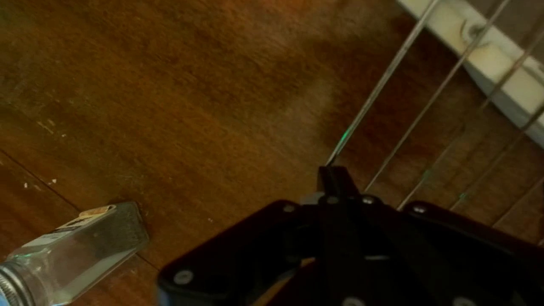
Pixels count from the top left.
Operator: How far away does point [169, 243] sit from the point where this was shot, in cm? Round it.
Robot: 28 cm
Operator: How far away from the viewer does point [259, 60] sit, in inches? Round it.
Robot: 8 in
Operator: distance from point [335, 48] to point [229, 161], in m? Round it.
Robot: 0.11 m
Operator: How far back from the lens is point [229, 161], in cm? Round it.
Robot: 24 cm
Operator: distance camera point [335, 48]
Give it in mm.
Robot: 196 mm
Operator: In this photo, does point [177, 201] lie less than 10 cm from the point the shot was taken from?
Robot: no
